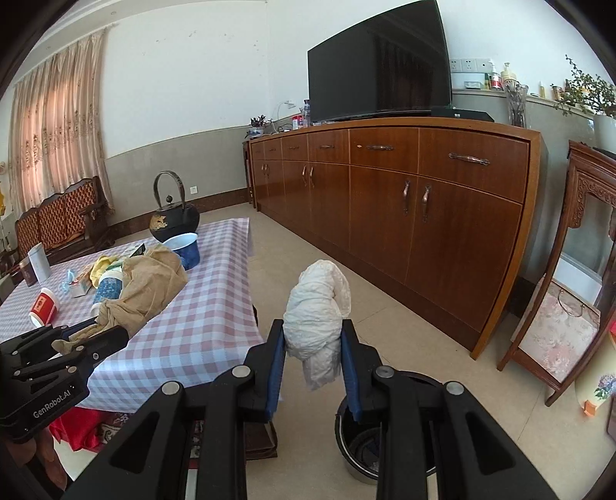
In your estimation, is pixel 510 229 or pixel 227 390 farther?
pixel 510 229

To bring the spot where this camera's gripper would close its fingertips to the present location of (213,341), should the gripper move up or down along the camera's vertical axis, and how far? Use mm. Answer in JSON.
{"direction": "down", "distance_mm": 53}

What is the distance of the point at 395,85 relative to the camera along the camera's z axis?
2.855 feet

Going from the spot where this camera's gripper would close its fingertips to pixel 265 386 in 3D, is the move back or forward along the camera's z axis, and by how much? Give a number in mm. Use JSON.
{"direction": "back", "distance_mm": 58}

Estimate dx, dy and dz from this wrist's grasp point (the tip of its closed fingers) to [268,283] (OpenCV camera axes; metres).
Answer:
(-0.223, 0.059, 1.075)

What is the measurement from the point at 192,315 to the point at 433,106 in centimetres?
113.3

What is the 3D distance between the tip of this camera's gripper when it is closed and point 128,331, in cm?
14.2

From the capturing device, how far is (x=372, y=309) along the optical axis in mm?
974

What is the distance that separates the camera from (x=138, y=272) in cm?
15.3

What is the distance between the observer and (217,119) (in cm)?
220.4

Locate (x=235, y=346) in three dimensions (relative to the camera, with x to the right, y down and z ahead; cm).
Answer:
(-8.7, 9.4, 25.0)

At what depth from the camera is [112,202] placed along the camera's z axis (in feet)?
6.335

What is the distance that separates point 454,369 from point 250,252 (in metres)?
0.799

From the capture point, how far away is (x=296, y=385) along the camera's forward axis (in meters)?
0.667

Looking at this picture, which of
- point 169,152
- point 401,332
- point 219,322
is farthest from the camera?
point 169,152

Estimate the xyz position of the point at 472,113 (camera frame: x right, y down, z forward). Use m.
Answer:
(0.518, -0.489, 0.508)

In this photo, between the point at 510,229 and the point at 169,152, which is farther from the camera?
the point at 169,152

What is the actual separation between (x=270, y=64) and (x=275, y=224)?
2.070 m

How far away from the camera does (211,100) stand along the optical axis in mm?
2062

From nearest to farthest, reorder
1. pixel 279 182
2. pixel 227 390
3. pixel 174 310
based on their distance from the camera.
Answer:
1. pixel 227 390
2. pixel 174 310
3. pixel 279 182

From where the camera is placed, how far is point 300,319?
108mm

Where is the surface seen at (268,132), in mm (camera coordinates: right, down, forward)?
(-474, -1476, 2306)

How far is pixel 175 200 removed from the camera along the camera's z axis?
2.356 meters

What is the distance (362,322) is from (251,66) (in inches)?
119.43

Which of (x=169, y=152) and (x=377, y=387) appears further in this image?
(x=169, y=152)

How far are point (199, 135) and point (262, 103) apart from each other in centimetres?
85.5

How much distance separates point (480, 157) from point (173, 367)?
0.815 meters
